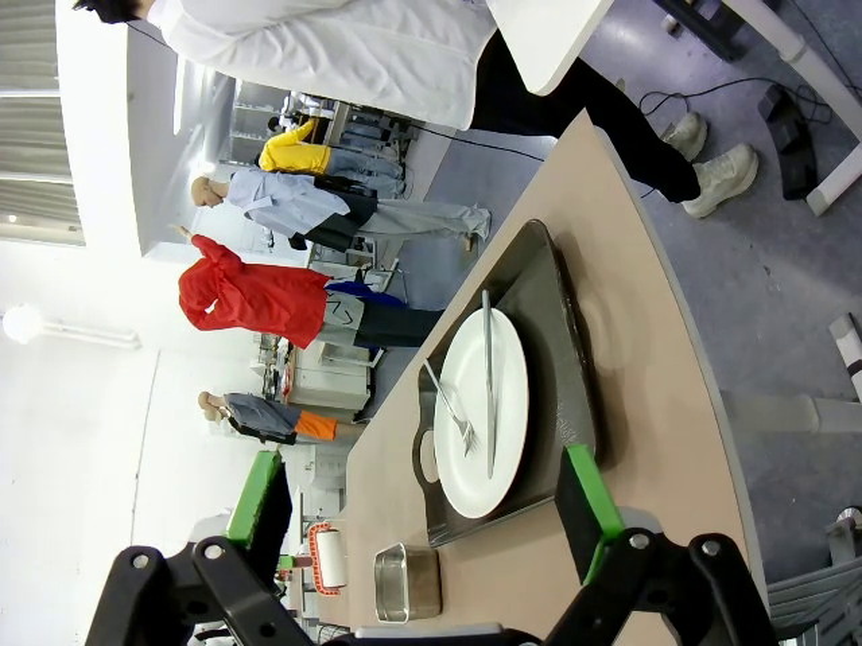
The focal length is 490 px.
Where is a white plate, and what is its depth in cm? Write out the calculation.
Location: (474, 494)
Edges: (480, 310), (480, 516)
Span in pixels = 516 - 310 = 206 px
True span ~ 25.5 cm
Distance = focal length * true span / span in pixels = 490 * 25.5 / 206 = 60.7 cm
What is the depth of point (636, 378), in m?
0.375
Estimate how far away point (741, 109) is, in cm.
116.6
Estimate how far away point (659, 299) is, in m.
0.361
